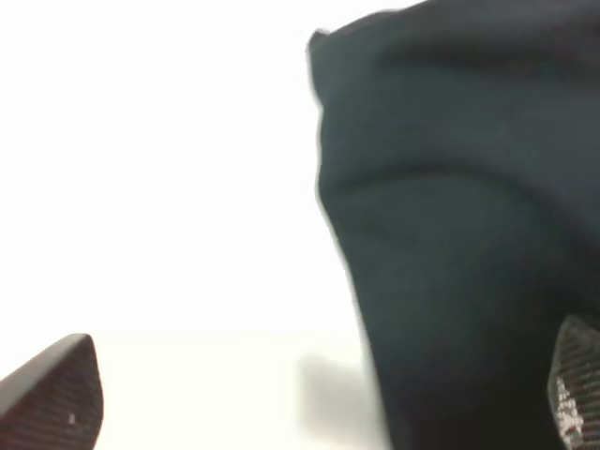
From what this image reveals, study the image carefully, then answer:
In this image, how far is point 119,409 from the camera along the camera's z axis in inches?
8.46

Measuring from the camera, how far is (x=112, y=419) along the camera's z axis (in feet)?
0.699

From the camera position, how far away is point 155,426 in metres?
0.214

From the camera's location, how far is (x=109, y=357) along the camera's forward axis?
22.1 centimetres

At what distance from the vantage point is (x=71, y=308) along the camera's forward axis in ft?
0.741

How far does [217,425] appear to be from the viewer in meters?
0.215

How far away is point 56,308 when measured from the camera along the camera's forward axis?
0.740ft

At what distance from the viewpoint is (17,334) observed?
22.1 centimetres
